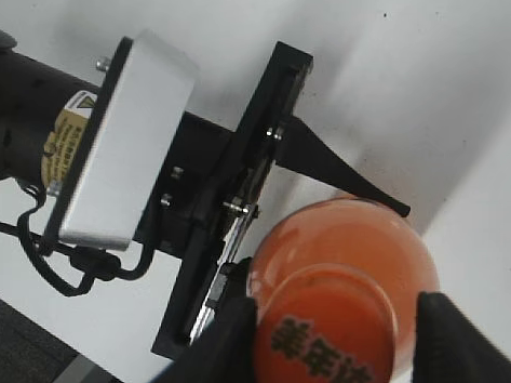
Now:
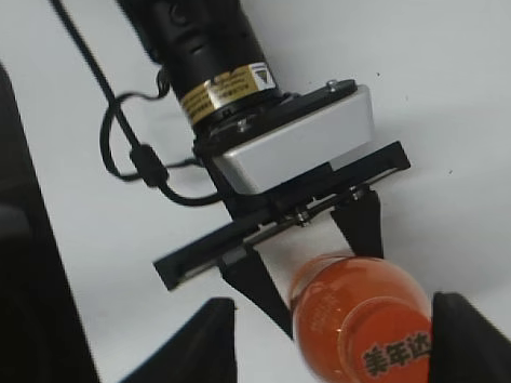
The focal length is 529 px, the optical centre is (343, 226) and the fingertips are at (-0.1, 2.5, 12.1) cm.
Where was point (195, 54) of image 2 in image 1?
[11, 143]
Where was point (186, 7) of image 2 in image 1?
out of view
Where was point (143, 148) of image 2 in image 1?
[77, 250]
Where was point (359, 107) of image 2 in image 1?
[145, 61]
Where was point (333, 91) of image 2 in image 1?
[108, 72]
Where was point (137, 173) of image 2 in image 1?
[86, 274]
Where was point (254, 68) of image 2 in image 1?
[73, 105]
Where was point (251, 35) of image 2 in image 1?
[48, 74]
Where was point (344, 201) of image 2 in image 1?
[273, 150]
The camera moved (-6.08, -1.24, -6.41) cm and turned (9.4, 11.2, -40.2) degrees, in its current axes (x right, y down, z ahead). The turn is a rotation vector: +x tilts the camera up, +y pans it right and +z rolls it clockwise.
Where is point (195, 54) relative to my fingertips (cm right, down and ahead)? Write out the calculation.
Match in image 1: (11, 143)
Lens distortion: small
Without the rotation = (11, 143) rotated by (-9.4, -11.2, 40.2) degrees = (-2, -28)
Parallax in x = -2 − 195 = -197 px
Pixels from centre = -2 − 343 = -345 px
Depth = (focal length × move right − pixels from centre × move ahead) / parallax = (529 × (-6.08) − (-345) × (-6.41)) / (-197) = (-3216.32 − 2211.45) / (-197) = -5427.77 / (-197) = 27.6 cm
Right of the camera = (x − centre x) × depth / focal length = (195 − 343) × 27.6 / 529 = -7.7 cm
Down from the camera = (y − centre y) × depth / focal length = (54 − 226) × 27.6 / 529 = -9.0 cm
Offset = (right, down, depth) − fingertips = (-7.7, -9.0, 27.6) − (-0.1, 2.5, 12.1) = (-7.6, -11.5, 15.5) cm
Is that point where the fingertips would close? no
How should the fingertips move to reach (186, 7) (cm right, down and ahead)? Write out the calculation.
Match in image 1: out of view, so can't triangulate
Depth ≈ 27.4 cm
Right of the camera ≈ -8.0 cm
Down from the camera ≈ -11.2 cm
Offset = (right, down, depth) − fingertips = (-8.0, -11.2, 27.4) − (-0.1, 2.5, 12.1) = (-7.9, -13.7, 15.3) cm
Is that point where the fingertips would close? no
